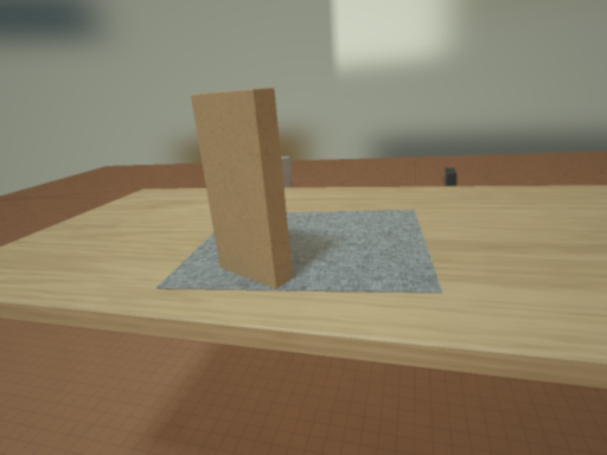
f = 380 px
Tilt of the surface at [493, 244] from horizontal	0°
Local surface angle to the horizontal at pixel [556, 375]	90°
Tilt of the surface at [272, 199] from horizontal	89°
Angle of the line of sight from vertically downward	70°
